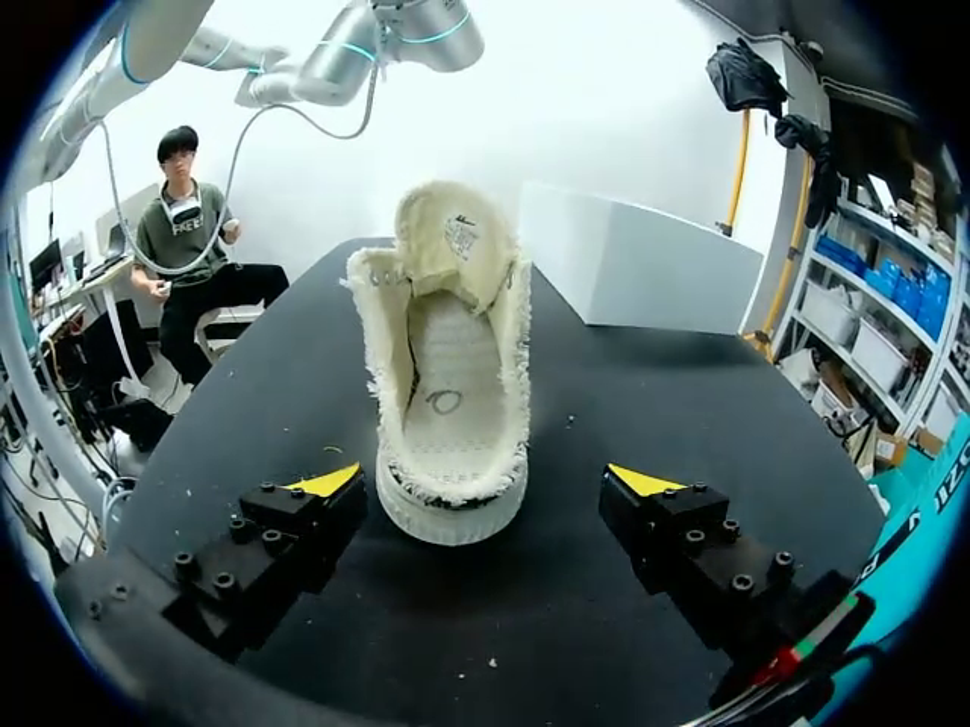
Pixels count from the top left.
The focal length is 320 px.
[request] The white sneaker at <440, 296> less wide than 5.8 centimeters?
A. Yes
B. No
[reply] B.
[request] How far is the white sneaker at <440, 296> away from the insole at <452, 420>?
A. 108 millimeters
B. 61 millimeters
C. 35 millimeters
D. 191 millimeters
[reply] A.
